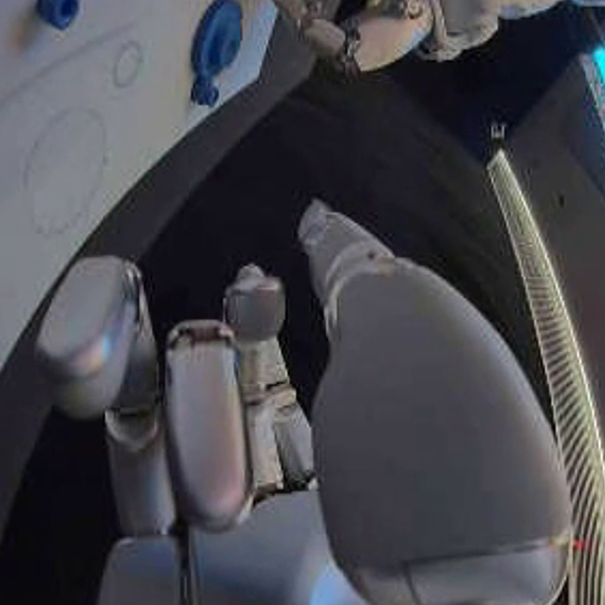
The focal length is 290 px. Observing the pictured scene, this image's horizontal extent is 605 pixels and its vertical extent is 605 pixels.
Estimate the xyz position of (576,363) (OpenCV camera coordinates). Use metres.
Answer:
(1.649, 0.283, 1.229)

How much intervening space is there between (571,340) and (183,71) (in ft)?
6.942

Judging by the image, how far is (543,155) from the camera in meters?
1.852

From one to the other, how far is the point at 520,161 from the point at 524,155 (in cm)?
6.7

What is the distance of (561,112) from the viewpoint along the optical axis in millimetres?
1702

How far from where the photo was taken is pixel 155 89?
18.0 cm

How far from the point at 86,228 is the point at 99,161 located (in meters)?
0.041

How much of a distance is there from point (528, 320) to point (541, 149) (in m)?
1.354

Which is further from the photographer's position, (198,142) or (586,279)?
(586,279)

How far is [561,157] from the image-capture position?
65.29 inches

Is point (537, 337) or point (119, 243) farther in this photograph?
point (537, 337)

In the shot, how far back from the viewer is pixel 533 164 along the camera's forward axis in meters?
1.959

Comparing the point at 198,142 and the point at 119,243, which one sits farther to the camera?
the point at 198,142

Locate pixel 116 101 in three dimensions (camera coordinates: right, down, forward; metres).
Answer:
(-0.120, -0.102, 0.149)

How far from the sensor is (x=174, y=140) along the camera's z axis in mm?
247

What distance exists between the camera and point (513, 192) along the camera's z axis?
2.140 m

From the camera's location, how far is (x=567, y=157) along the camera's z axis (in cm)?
159.6

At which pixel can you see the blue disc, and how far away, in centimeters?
(217,39), 19.8 centimeters
